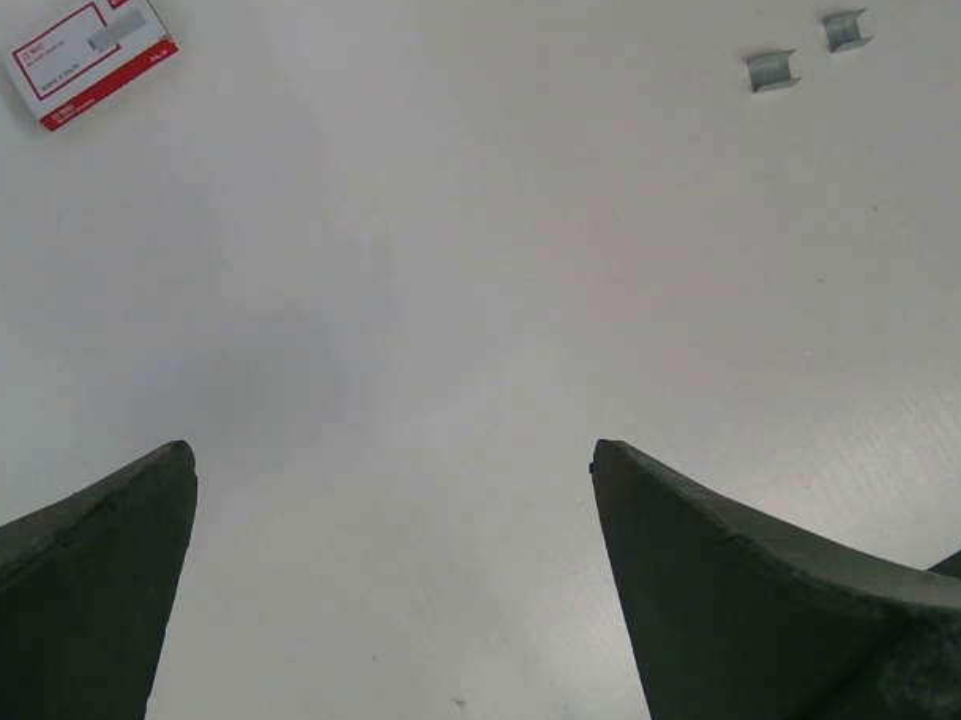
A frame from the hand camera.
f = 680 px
<question>The small red-and-white box @ column 106, row 41 is to the right of the end effector, true? Format: JSON</question>
<answer>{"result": false}</answer>
<question>How far in front of the end effector tip, along its axis, is the small red-and-white box @ column 106, row 41 (centimetres)? Format: JSON</question>
<answer>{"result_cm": 21.8}</answer>
